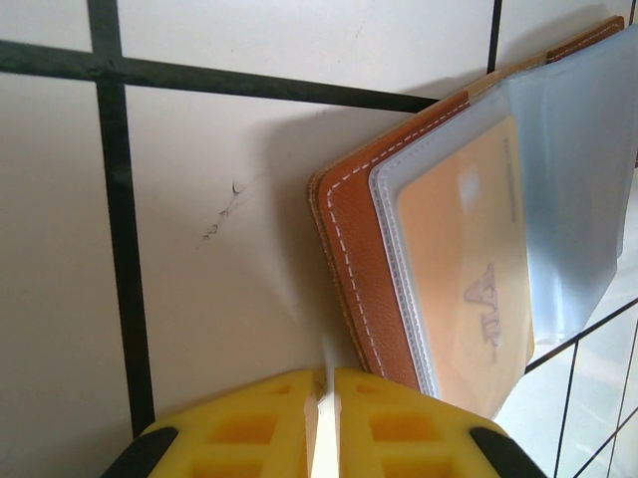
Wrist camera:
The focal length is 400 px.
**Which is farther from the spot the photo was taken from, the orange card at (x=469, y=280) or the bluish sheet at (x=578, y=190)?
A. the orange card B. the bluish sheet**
B

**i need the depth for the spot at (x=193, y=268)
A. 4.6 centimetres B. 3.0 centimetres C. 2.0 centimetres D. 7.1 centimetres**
D

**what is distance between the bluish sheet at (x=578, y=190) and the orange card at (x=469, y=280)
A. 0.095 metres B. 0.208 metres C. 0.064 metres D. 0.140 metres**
C

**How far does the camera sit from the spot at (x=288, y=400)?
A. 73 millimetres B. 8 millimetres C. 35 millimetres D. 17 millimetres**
A

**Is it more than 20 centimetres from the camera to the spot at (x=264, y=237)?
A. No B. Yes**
A

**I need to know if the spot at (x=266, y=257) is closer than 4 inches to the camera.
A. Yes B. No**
A

